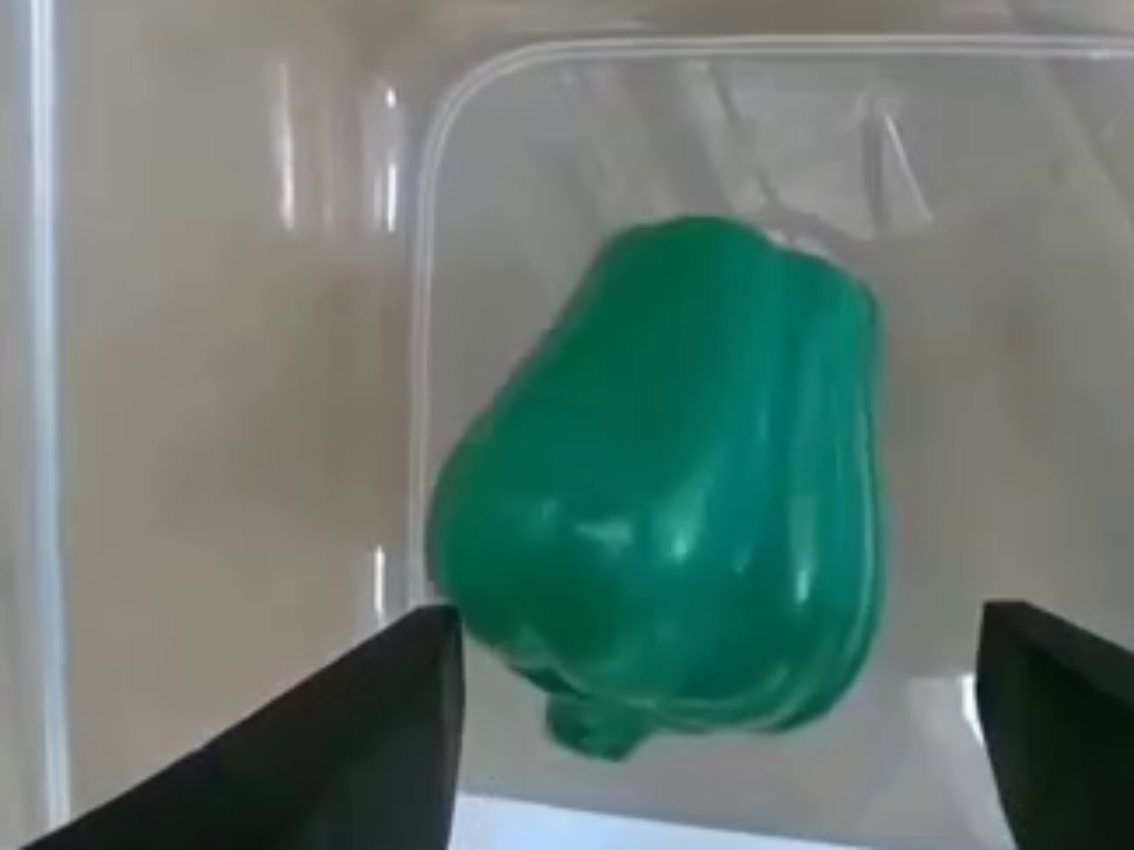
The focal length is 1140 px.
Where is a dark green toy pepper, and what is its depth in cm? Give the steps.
Pixel: (670, 491)
Endpoints: (435, 489), (880, 489)
Size in the image = 880 - 435 = 445 px
Real size ≈ 4.8 cm
Depth = focal length * real size / size in the image = 1140 * 4.8 / 445 = 12.3 cm
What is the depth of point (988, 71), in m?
0.138
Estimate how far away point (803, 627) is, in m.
0.116
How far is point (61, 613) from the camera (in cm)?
17.3
